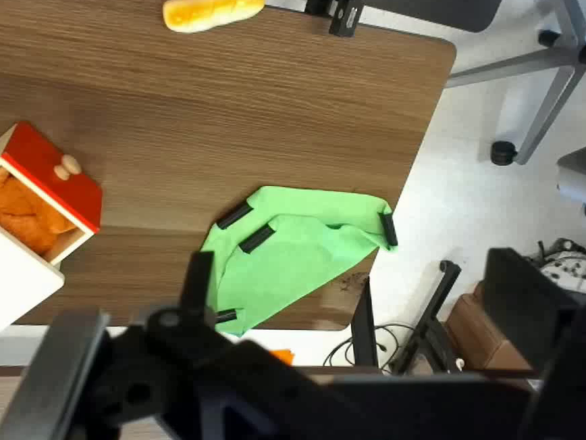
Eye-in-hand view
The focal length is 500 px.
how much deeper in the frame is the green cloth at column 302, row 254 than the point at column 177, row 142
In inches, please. 4.6
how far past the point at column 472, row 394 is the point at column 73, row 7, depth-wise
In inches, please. 14.0
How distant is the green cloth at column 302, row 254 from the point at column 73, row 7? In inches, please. 15.3
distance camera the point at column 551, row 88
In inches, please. 47.6
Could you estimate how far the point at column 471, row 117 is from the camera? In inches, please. 52.5
